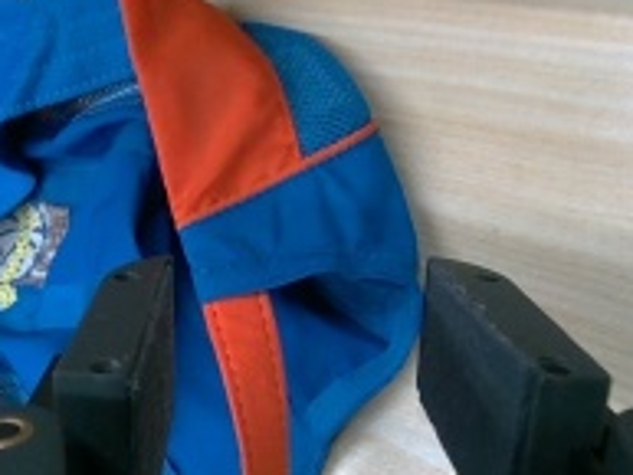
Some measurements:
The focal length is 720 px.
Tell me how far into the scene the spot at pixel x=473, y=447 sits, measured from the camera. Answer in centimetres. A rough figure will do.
Approx. 9 centimetres.
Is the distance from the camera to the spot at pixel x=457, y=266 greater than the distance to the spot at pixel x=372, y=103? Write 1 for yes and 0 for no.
0
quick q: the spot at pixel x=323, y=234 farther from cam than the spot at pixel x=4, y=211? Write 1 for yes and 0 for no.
0
